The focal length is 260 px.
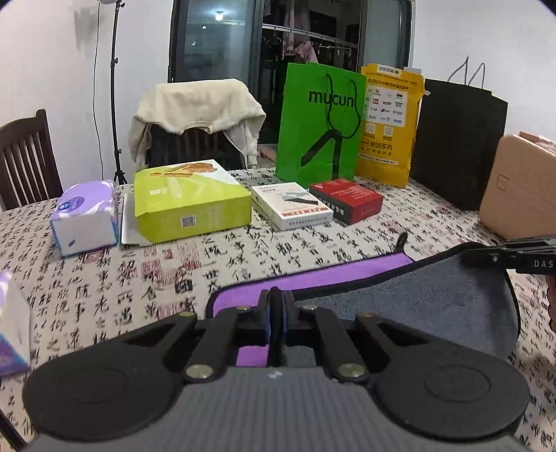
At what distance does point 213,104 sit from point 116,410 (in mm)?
1321

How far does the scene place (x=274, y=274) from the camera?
0.312 m

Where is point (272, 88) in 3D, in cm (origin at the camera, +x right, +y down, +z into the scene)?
(-5.0, -173.3, 280.2)

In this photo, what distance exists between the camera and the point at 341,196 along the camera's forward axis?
44.3cm

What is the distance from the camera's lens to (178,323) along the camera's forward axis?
0.271 ft

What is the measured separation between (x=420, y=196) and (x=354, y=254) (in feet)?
1.235

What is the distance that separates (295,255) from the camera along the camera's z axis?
0.348m

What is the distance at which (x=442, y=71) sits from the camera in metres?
2.103

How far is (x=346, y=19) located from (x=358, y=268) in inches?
140.22

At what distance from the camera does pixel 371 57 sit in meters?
2.023

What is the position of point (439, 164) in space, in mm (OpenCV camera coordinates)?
(463, -194, 620)

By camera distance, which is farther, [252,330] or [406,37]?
[406,37]

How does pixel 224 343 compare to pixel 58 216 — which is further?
pixel 58 216

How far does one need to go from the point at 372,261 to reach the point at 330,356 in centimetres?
29.7

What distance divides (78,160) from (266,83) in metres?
2.373

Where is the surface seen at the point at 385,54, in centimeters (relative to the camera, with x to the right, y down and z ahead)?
(112.1, -183.6, 205.1)

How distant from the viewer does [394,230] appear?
0.426m

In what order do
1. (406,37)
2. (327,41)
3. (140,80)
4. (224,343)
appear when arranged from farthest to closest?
(327,41)
(406,37)
(140,80)
(224,343)

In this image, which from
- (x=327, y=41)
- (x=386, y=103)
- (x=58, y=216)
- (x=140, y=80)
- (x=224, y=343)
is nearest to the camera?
(x=224, y=343)

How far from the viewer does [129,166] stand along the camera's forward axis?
4.739 ft

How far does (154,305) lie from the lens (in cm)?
24.8

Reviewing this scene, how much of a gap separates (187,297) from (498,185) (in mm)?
630

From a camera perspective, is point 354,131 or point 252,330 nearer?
point 252,330
